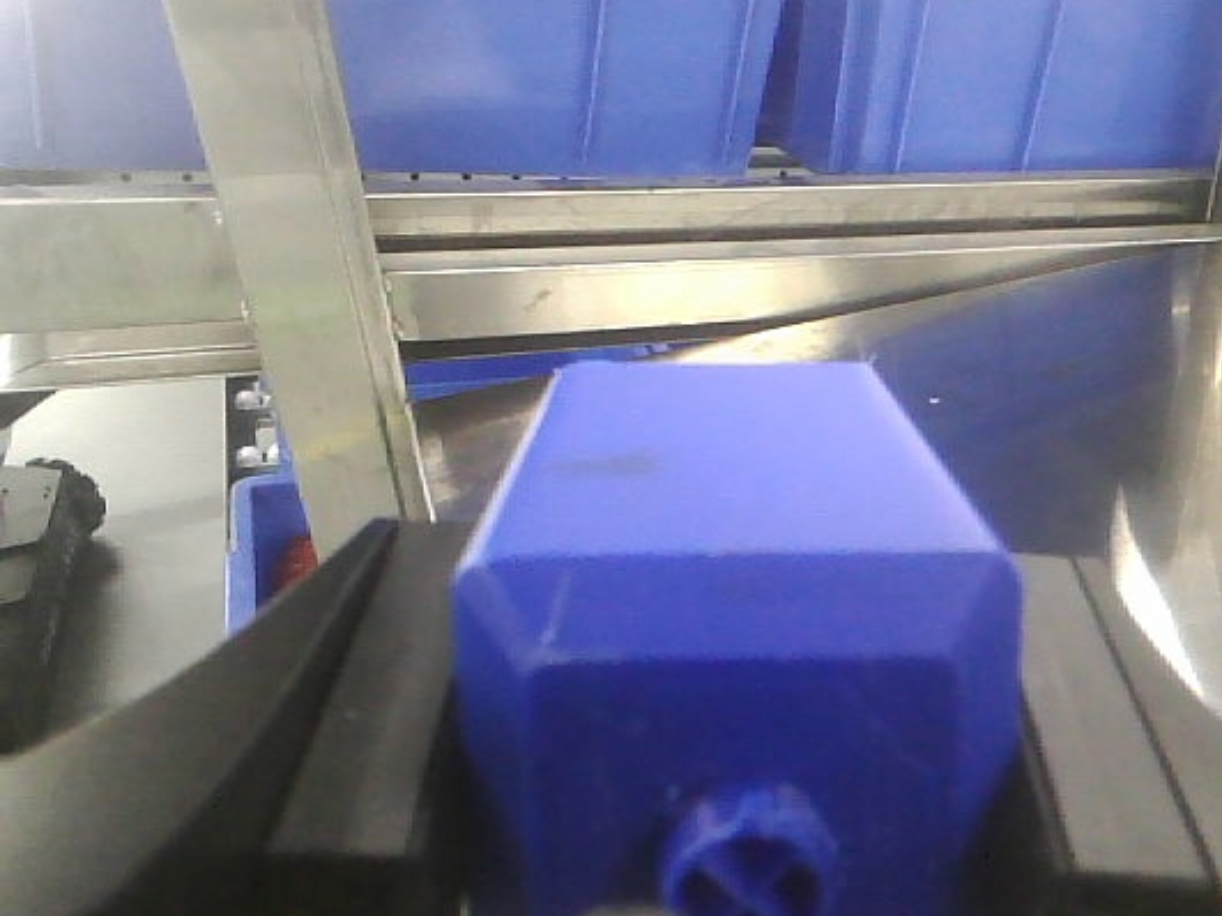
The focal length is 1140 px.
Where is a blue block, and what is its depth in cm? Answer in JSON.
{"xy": [739, 604], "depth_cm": 7.8}
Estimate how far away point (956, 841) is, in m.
0.083
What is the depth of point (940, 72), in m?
0.730
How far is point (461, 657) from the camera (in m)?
0.083
